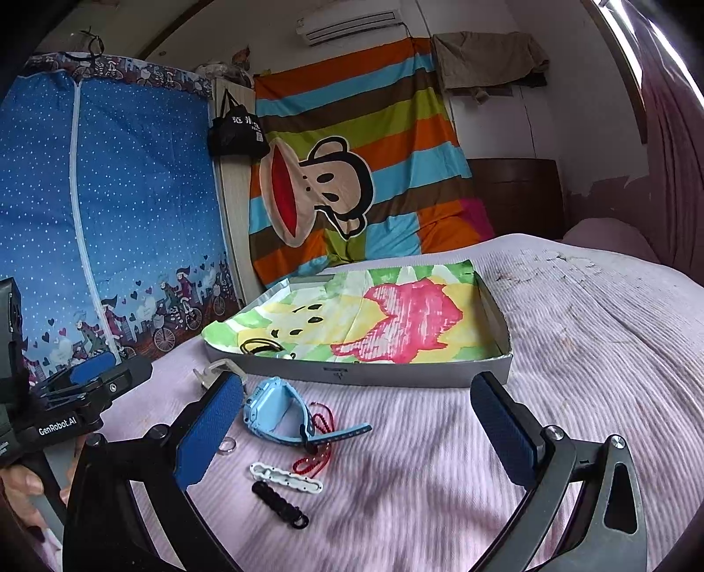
**Question:** I'm trying to figure out if the surface at (198, 278) or the surface at (354, 192) is closer to the camera. Which?
**Answer:** surface at (198, 278)

**Question:** Would you say the surface at (202, 236) or the surface at (138, 224) is farther from the camera?
**Answer:** surface at (202, 236)

**Question:** the camera and the surface at (540, 103) less than 80 cm apart?
**Answer:** No

**Question:** Please tell me the depth of the surface at (284, 287) as seen from the camera. Give it in cm. Just the number.
**Answer:** 49.5

**Question:** Q: distance between the surface at (354, 192) and the surface at (353, 75), in cm? Just the number.
**Answer:** 85.9

**Question:** Find the depth of the surface at (353, 75). Give it in cm. Just the number.
**Answer:** 133.2

**Question:** Calculate the distance from the surface at (284, 287) to the surface at (138, 224). Give it in cm. Just the number.
**Answer:** 74.0

**Question:** If I drew a straight line from the surface at (540, 103) to the surface at (202, 236), how long would it be, in cm? Just the number.
**Answer:** 215.8

